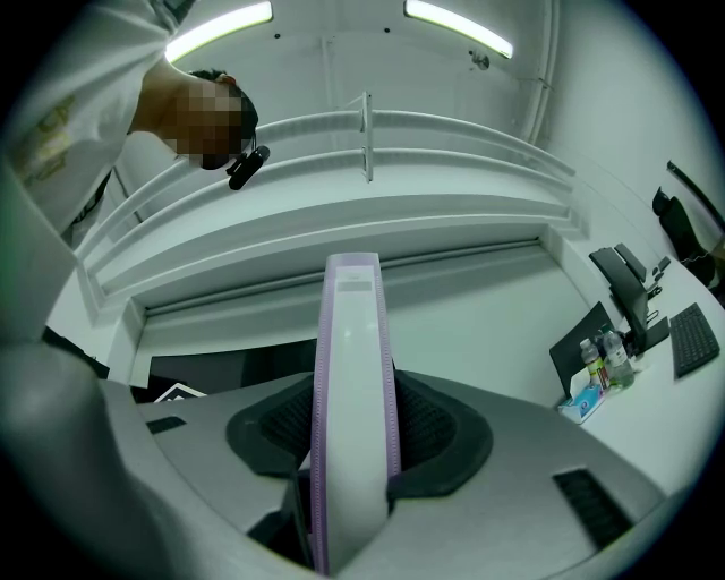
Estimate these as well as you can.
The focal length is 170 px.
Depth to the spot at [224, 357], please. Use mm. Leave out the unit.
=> 294
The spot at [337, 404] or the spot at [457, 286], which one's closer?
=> spot at [337, 404]
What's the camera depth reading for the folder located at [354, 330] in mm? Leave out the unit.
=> 95
